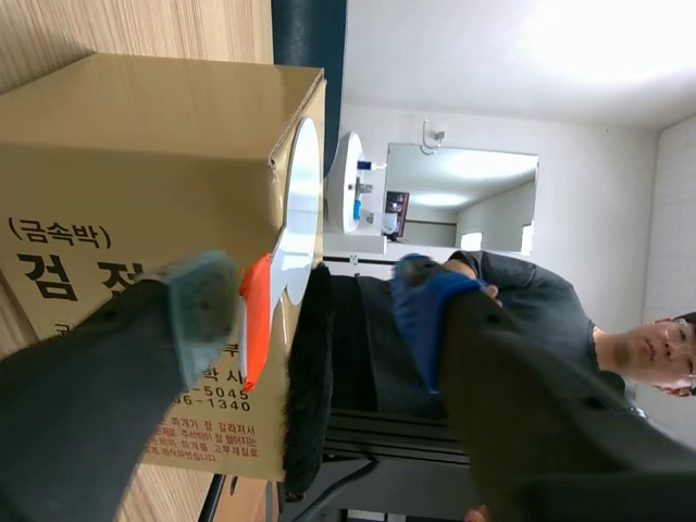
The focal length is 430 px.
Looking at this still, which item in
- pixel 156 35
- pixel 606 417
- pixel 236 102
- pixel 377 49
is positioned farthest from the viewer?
pixel 377 49

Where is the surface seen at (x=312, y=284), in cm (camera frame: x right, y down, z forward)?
(-1.9, 1.2, 19.7)

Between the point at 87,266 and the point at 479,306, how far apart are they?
12.6 cm

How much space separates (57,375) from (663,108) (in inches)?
115.51

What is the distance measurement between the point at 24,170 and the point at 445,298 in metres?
0.126

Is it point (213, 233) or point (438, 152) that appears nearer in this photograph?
point (213, 233)

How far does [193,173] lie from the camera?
118mm

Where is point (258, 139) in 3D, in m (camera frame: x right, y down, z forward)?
(-0.028, -0.034, 0.123)

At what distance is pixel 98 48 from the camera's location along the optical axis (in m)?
0.192

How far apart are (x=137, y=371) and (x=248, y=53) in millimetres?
377

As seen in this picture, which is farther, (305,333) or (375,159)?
(375,159)

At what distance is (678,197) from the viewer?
2.363 m

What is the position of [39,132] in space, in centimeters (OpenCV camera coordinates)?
(-9.0, -3.6, 12.1)

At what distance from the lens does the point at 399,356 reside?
0.933 meters

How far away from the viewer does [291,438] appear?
0.183 meters

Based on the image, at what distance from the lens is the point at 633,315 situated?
101.94 inches

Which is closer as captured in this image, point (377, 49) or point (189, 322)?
point (189, 322)

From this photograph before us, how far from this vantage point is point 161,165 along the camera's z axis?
0.117 m

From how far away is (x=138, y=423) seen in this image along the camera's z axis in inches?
3.59

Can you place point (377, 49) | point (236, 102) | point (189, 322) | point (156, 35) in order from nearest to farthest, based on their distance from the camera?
point (189, 322)
point (236, 102)
point (156, 35)
point (377, 49)

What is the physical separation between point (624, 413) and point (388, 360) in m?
0.885

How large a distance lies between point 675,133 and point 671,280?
0.850 meters

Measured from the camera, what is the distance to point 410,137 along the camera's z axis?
268.2 centimetres
